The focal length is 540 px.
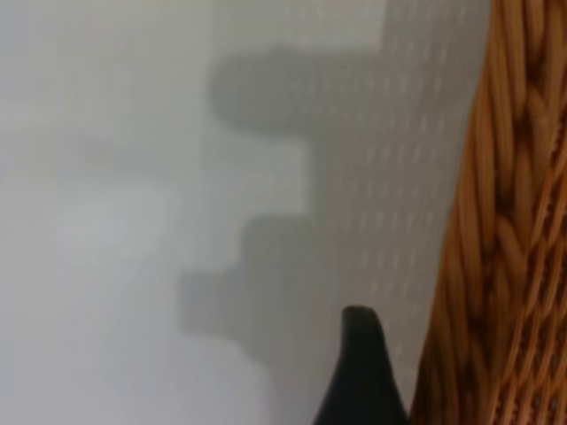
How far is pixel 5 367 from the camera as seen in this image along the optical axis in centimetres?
18.1

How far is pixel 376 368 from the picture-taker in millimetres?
97

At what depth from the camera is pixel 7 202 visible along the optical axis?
0.597 feet

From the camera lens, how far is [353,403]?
0.086m

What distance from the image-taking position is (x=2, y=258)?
0.180 m
